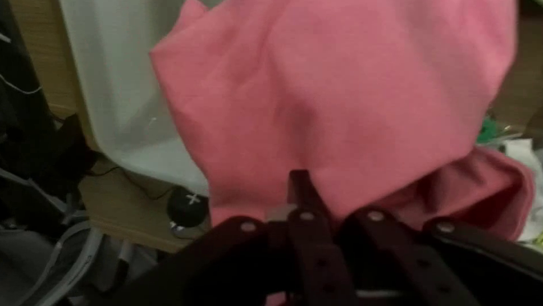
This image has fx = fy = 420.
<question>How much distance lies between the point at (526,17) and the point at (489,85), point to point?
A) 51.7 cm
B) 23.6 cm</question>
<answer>A</answer>
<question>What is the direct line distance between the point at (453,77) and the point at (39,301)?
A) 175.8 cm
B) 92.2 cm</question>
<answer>A</answer>
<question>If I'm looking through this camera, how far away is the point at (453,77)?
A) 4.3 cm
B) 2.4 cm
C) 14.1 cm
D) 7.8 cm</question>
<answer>C</answer>
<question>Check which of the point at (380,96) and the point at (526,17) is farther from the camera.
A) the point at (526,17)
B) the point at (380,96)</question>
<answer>A</answer>
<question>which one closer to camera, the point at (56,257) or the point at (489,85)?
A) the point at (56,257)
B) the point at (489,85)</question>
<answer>B</answer>
